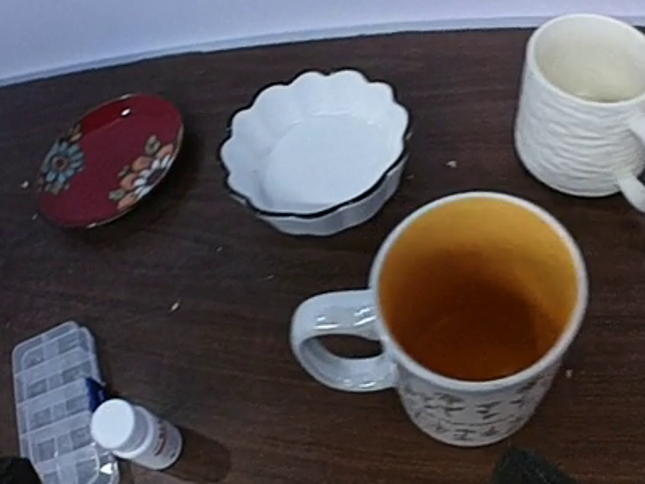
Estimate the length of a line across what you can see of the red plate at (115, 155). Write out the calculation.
True size ~ 15.2 cm
Edges: (49, 216), (171, 104)
Size in the image = sqrt((171 - 49)**2 + (216 - 104)**2) = 166 px
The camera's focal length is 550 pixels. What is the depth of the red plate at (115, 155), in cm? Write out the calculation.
Distance = focal length * true size / size in the image = 550 * 15.2 / 166 = 50.4 cm
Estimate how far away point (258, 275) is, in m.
0.38
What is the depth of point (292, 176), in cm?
41.3
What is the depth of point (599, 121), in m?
0.28
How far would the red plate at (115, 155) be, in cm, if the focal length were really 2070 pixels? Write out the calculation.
Distance = focal length * true size / size in the image = 2070 * 15.2 / 166 = 189.5 cm
